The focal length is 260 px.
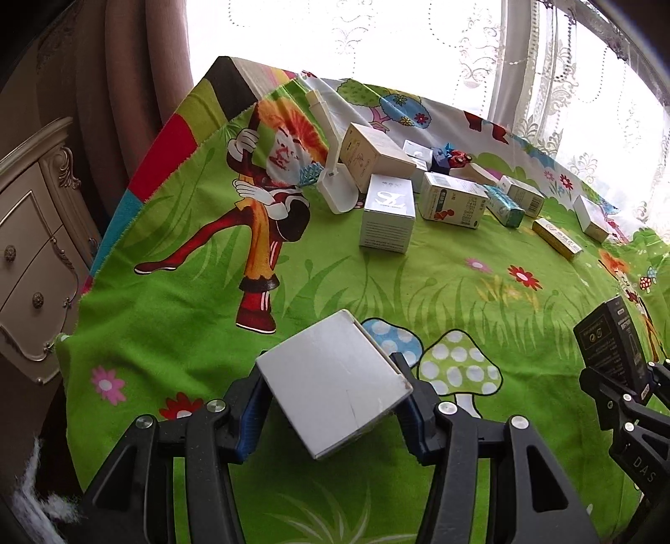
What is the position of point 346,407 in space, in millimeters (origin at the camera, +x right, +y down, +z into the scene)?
(5, 37, 75)

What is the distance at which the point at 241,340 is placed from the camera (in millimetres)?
143

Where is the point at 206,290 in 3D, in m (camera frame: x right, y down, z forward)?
(-0.076, 0.001, 0.145)

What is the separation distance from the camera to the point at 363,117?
0.356m

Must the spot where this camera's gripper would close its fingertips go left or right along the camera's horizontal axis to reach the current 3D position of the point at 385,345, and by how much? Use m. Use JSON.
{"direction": "right", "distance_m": 0.033}

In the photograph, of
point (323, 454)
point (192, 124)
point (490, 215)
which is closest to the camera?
point (323, 454)

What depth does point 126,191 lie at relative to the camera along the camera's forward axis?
13.1 cm

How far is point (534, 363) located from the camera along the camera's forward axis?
137 mm

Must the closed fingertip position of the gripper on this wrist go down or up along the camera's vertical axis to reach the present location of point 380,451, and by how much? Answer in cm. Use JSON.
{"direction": "down", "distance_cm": 4.4}

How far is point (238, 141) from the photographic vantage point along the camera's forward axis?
0.196m

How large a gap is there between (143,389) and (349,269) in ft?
0.527

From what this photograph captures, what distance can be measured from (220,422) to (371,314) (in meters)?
0.117

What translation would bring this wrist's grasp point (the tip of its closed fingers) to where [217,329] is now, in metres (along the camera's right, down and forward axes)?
(-0.069, -0.010, 0.015)

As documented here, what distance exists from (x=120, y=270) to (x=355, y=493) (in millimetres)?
192

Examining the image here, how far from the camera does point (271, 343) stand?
0.479 feet

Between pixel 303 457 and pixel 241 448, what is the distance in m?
0.054

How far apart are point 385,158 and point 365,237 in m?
0.098

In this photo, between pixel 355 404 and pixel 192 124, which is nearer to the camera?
pixel 355 404

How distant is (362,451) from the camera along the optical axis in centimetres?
10.7

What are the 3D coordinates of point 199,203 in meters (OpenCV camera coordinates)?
(-0.103, -0.067, 0.176)

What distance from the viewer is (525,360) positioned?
0.457ft

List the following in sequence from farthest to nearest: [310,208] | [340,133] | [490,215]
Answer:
[340,133] > [490,215] > [310,208]

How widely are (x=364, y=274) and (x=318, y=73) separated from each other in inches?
18.29

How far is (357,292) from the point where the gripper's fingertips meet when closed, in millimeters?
61

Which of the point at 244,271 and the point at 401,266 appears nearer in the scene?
the point at 244,271

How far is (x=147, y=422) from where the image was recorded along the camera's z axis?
0.202ft

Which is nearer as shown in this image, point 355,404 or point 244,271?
point 355,404
